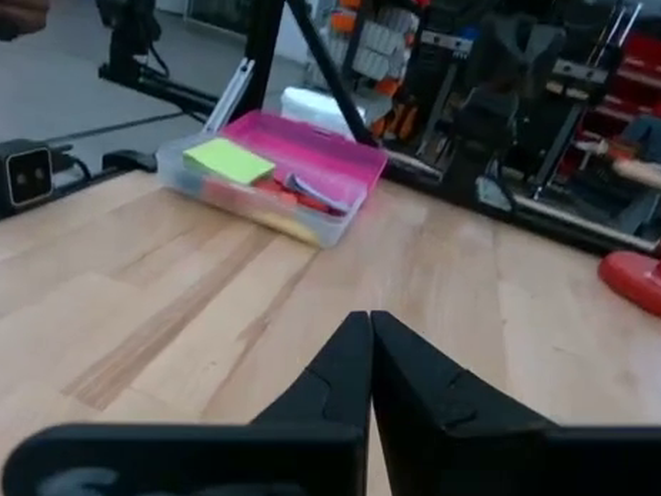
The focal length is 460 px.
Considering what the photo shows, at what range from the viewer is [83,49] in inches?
169.15

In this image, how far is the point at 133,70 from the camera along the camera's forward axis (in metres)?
0.776

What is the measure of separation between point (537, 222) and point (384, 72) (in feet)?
7.163

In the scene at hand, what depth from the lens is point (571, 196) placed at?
337.9 centimetres

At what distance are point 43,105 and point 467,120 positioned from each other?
3.032 metres

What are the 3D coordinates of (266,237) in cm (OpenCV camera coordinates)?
(-6.4, -1.0, 45.7)

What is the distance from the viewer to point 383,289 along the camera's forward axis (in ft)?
1.420

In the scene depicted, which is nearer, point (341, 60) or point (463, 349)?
point (463, 349)

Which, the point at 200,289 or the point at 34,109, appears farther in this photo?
the point at 34,109

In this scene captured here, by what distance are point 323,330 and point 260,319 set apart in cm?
4.9

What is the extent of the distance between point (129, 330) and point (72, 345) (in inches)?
1.36

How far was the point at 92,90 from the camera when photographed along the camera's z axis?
131.14 inches

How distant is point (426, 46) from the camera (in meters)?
0.459

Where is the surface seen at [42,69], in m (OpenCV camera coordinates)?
(-2.205, -1.363, 3.462)

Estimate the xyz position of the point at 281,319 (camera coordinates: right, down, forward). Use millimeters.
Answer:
(-37, 55, 352)

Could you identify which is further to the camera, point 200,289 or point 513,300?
point 513,300

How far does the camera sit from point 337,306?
0.389 m

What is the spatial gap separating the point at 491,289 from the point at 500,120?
28.1 cm

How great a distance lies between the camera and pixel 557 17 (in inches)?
16.87

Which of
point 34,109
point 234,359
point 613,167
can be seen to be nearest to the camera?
point 234,359

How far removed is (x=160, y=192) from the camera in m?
0.481

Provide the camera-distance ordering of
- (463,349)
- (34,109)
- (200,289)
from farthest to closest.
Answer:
(34,109) > (463,349) > (200,289)

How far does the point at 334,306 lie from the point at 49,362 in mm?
209
